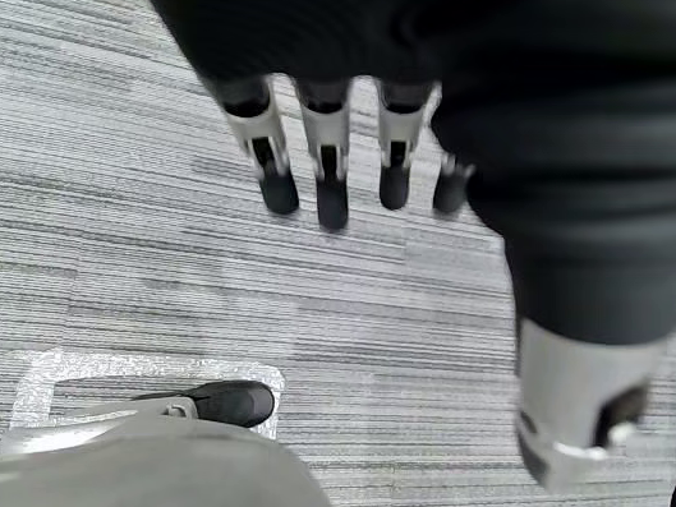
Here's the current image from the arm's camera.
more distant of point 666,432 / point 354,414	point 666,432
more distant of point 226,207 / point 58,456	point 226,207
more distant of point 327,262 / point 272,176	point 327,262
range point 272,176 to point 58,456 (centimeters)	18
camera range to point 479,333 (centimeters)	65
